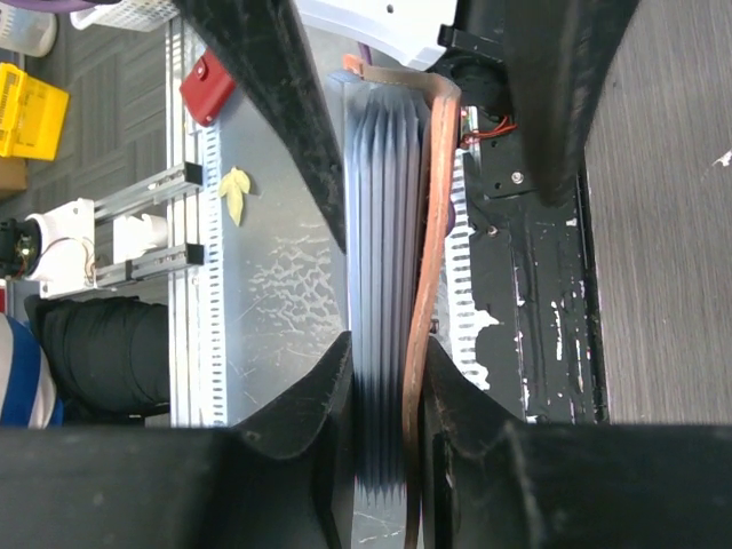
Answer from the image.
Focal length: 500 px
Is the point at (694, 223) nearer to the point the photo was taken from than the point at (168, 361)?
yep

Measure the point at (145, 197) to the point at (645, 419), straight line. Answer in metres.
0.717 meters or so.

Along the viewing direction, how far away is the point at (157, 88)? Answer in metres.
2.285 meters from the camera.

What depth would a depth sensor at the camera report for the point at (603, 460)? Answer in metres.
It's roughly 0.031 meters from the lens.

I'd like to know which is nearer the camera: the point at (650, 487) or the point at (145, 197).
Looks like the point at (650, 487).

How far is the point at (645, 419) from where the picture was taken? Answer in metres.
It's about 0.372 meters away.

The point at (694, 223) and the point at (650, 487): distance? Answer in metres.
They're about 0.407 meters apart.

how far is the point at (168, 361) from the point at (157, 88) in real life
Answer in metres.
Just about 1.877 meters.

